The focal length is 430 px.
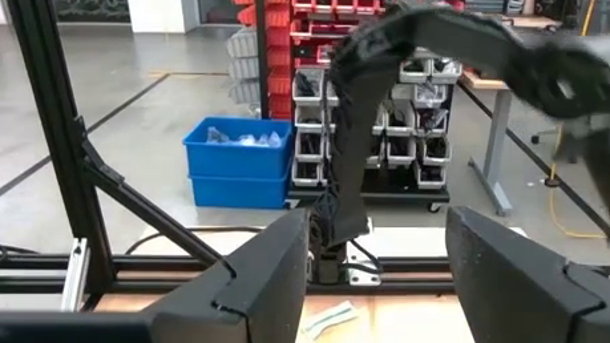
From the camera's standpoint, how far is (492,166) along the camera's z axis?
2591 millimetres

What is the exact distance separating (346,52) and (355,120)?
93 millimetres

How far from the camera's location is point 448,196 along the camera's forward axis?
7.709 ft

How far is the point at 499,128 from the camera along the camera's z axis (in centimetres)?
250.4

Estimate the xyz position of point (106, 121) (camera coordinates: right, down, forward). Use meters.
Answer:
(-1.586, -0.405, 3.551)

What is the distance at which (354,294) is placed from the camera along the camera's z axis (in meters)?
0.69

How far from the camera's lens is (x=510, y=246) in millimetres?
78

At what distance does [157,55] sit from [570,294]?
581.6 cm

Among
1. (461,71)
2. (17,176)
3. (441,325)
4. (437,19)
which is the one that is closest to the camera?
(437,19)

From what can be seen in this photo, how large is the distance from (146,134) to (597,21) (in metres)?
3.61

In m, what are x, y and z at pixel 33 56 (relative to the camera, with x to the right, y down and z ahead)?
(-0.330, -0.141, 0.538)

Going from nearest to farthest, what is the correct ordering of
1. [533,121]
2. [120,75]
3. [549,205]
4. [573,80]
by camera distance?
1. [573,80]
2. [549,205]
3. [533,121]
4. [120,75]

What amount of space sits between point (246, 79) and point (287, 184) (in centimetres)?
75.0

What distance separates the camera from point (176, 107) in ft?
12.74

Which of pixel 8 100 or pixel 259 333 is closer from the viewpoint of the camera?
pixel 259 333

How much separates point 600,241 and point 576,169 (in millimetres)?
878

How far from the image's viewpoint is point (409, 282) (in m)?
0.69

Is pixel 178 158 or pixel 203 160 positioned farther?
pixel 178 158

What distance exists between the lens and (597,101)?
26.4 cm

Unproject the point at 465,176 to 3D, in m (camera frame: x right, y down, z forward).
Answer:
(1.060, 0.031, 2.769)

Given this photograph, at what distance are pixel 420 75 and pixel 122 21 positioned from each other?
487.6 cm

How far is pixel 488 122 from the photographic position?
11.772 feet

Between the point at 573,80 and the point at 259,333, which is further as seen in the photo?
the point at 573,80
